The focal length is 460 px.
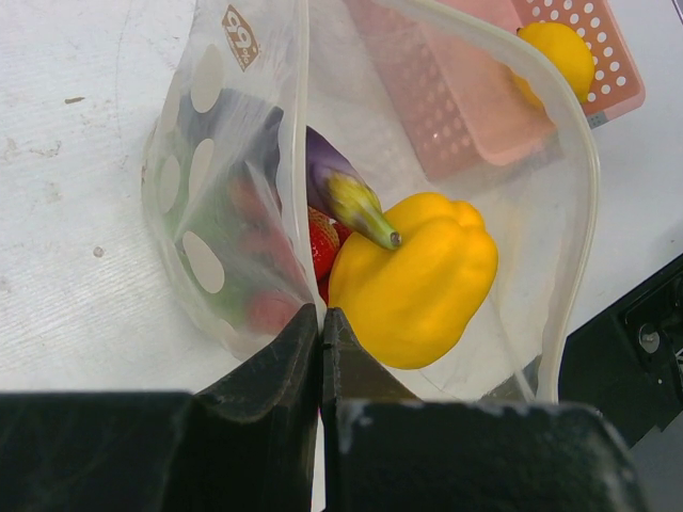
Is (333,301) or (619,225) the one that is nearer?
(333,301)

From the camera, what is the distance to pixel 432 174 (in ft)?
1.333

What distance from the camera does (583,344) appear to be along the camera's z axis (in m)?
0.455

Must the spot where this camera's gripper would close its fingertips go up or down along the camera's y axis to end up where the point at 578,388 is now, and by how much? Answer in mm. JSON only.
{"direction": "down", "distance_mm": 110}

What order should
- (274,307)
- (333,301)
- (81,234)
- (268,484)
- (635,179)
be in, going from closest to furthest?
1. (268,484)
2. (274,307)
3. (333,301)
4. (81,234)
5. (635,179)

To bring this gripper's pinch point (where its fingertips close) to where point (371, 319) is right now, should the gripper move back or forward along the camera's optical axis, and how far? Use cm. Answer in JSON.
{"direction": "forward", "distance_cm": 6.2}

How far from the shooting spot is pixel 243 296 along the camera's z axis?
18.4 cm

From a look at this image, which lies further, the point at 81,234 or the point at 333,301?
the point at 81,234

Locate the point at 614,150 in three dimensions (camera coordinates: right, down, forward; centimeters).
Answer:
(30.5, -11.7, 51.5)

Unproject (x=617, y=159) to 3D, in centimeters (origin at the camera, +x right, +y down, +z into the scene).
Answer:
(30.9, -10.8, 51.4)

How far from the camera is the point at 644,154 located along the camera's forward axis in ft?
1.749

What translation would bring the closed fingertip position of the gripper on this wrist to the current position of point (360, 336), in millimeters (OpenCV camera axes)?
(14, 19, 66)

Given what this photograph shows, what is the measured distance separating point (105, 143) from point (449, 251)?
0.854 feet

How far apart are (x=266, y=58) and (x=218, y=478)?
0.436 ft

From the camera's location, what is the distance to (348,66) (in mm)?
407

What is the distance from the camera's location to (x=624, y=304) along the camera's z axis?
1.578ft

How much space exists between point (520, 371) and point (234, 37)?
37.6 cm

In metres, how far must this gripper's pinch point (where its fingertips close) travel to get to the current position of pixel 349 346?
0.045

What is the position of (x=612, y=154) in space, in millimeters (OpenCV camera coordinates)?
(302, -113, 513)

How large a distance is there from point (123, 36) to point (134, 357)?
0.235 m

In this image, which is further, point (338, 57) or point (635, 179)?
point (635, 179)

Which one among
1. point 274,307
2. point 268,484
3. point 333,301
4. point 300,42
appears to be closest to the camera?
point 268,484

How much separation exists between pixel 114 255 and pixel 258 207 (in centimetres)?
21.0

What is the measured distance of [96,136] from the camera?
32.4 cm

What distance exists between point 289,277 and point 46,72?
28.9 centimetres

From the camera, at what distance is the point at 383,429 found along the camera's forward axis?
0.031 meters

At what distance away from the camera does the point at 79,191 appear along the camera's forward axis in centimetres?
31.5
